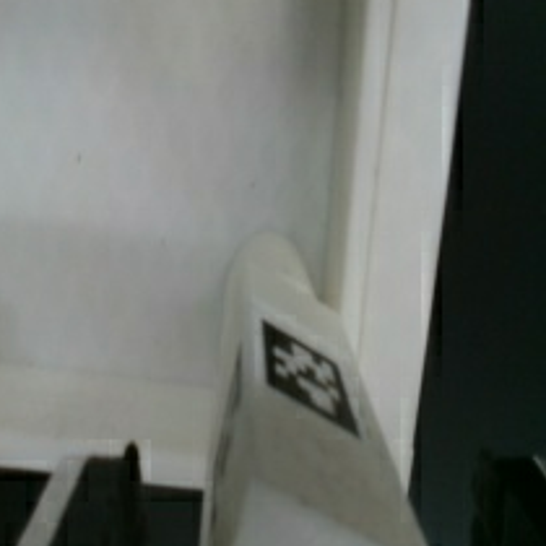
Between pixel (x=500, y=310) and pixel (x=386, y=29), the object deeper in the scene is pixel (x=500, y=310).
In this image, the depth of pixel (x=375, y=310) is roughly 13 centimetres.
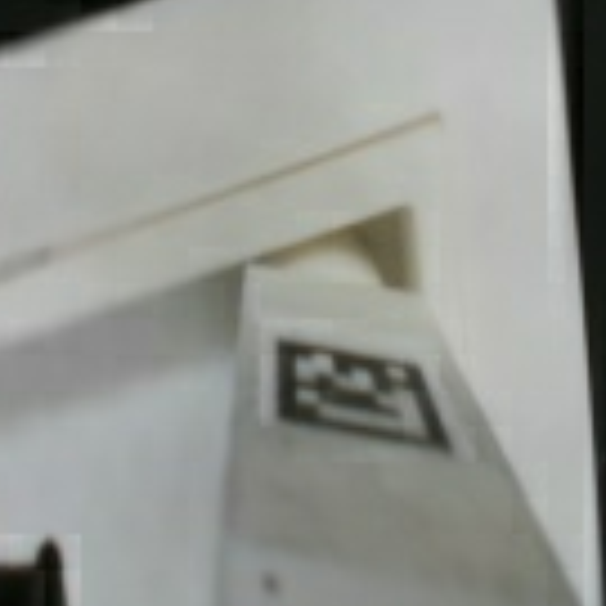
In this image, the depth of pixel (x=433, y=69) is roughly 12 centimetres.
